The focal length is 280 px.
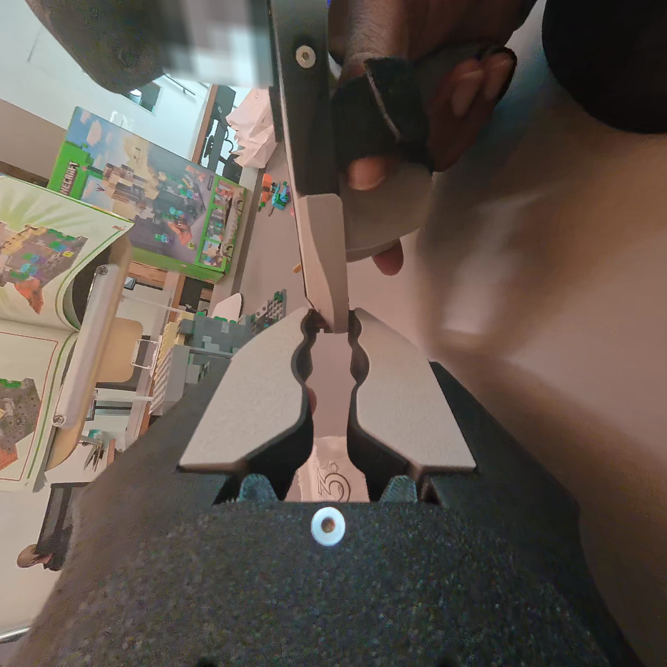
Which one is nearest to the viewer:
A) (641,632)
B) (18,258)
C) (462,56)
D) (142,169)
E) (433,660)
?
(433,660)

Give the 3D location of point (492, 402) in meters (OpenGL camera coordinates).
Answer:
(0.069, -0.030, -0.123)

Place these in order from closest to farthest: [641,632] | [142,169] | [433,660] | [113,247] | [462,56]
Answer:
1. [433,660]
2. [641,632]
3. [462,56]
4. [113,247]
5. [142,169]

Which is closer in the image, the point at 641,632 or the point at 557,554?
the point at 557,554

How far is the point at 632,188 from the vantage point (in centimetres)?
10.1

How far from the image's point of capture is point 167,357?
238mm

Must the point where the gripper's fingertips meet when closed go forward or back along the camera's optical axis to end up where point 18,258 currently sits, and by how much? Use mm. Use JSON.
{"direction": "forward", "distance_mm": 178}

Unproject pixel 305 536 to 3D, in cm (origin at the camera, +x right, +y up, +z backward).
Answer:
(-0.5, -3.5, -4.8)

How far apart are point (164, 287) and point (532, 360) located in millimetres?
2264

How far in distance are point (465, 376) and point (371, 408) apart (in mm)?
78

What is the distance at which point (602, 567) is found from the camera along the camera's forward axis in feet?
0.286

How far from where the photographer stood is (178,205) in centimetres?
50.1

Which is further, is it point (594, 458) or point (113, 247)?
point (113, 247)

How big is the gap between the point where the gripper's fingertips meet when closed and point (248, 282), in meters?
0.323

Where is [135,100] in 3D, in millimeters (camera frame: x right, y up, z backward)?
(-2688, 3159, -3796)

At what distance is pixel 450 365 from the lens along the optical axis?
0.466ft

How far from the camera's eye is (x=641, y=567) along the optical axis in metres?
0.081

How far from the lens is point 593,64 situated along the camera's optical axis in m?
0.108

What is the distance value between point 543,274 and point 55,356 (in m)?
0.485

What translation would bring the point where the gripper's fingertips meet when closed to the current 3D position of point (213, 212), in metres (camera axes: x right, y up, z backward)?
(-0.227, 0.221, -0.388)

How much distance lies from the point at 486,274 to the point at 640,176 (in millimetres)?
58

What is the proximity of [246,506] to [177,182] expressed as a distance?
60.5cm

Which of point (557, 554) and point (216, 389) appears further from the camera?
point (216, 389)

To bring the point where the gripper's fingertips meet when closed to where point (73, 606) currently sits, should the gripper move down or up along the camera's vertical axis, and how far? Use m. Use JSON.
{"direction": "down", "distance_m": 0.051}

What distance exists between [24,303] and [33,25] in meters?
5.346

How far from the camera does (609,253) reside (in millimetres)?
102

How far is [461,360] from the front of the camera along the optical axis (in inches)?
5.43
